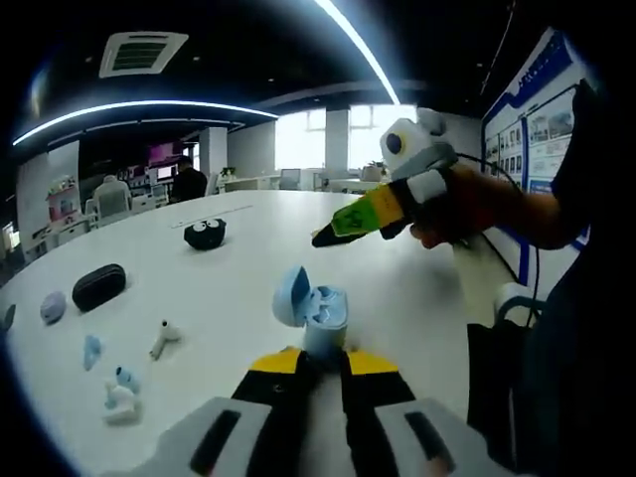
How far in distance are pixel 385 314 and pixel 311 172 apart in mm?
4851

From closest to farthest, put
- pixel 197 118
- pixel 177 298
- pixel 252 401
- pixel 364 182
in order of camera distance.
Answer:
pixel 252 401
pixel 177 298
pixel 364 182
pixel 197 118

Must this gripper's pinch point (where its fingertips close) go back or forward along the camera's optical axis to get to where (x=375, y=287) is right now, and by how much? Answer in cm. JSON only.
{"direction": "forward", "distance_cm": 7.6}

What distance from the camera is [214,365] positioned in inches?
4.21

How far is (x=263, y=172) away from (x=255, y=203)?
5680mm

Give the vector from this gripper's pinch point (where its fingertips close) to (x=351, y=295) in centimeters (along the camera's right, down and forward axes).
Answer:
(2.9, -0.9, 6.5)

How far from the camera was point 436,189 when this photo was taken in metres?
0.141

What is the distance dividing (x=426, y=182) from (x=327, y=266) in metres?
0.145

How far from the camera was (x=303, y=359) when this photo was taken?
0.329 feet

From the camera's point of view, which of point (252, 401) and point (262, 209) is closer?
point (252, 401)

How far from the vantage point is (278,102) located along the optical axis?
155.86 inches

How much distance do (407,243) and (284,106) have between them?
18.829ft

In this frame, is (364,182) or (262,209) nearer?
(262,209)

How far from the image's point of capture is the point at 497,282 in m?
1.516

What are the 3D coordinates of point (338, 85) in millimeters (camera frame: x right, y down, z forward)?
(330, -3392, 3338)

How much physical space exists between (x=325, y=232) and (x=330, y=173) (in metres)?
4.989

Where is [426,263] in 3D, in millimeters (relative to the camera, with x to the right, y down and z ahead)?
(137, 18, 251)

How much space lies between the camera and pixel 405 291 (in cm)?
19.3

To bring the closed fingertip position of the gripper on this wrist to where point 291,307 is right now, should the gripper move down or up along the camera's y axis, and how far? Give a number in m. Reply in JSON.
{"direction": "up", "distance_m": 0.023}

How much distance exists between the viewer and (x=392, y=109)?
12.476 feet

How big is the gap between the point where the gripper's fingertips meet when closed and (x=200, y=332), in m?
0.092

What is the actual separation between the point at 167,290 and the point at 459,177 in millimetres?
329

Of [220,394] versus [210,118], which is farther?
[210,118]

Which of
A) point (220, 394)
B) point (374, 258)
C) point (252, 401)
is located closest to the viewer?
point (252, 401)

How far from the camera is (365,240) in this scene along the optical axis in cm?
32.8

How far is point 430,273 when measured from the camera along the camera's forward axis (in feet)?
0.742

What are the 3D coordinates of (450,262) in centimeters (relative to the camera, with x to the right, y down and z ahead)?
(17.8, 1.7, 25.2)
